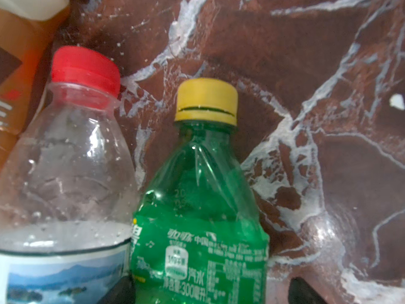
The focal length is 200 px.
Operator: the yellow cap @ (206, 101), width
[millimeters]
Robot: 18 mm
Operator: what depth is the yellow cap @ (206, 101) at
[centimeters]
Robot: Maybe 8.9 cm.
